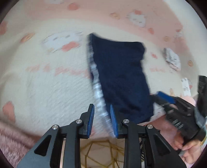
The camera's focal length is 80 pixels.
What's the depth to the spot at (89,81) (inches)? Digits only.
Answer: 7.5
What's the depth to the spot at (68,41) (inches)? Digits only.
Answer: 8.4
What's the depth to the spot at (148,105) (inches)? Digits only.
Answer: 8.8
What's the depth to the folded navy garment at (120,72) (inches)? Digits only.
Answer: 8.9
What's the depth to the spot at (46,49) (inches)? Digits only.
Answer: 7.1
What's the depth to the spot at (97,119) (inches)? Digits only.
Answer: 6.5
